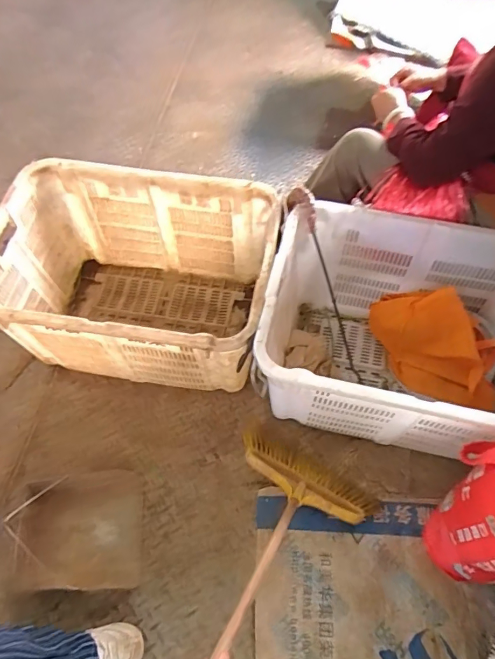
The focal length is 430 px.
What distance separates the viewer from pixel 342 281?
119.8 cm

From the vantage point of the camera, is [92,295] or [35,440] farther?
[92,295]

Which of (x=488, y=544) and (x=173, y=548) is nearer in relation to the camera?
(x=488, y=544)

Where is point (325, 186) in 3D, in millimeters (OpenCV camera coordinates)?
(193, -345, 1106)

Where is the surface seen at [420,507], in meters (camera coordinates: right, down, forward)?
(0.415, 0.432, 0.984)

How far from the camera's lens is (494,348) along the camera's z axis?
1.098 meters

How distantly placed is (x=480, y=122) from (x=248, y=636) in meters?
1.124

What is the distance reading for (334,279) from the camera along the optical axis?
119.8cm

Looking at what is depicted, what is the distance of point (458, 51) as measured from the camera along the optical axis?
117.6 cm

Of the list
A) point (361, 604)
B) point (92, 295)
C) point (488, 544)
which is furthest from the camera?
point (92, 295)

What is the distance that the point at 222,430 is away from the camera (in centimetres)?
110.8

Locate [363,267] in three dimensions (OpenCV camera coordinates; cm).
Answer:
(30.3, -15.2, 114.1)

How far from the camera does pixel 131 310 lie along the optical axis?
1301 millimetres

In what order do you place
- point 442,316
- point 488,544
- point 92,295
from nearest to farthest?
point 488,544
point 442,316
point 92,295

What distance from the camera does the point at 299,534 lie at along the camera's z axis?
962 millimetres

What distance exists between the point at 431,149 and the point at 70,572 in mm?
1162

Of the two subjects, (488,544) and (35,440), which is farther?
(35,440)

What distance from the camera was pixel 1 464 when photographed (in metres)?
1.068

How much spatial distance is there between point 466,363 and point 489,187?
416 millimetres

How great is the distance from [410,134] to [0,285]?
972 millimetres

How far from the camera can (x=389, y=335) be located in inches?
45.17

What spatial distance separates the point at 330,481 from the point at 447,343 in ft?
1.507

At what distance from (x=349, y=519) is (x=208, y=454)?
1.243ft
